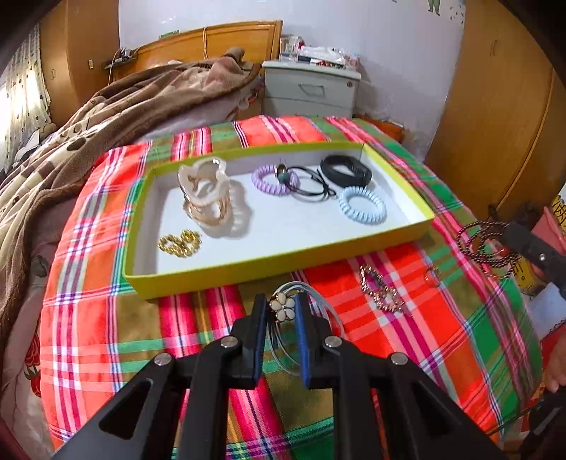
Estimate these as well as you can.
Prompt: Depth-wise, the point at (264, 249) or the point at (391, 331): which comes first?
Response: the point at (391, 331)

Prompt: Camera distance of the point at (268, 232)?
Response: 19.4 cm

Prompt: What's the spatial distance between the point at (410, 280) and the point at (391, 331)?
Response: 5.7 cm

Prompt: From the camera, how far is the point at (410, 280)?
Response: 17.4 cm

Prompt: What depth does the camera see the point at (118, 297) at?
Response: 14.5 cm

